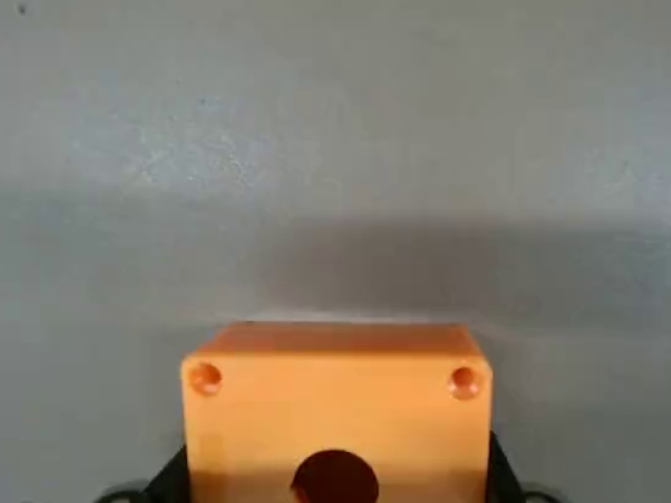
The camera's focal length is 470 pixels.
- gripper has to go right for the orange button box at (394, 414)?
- yes
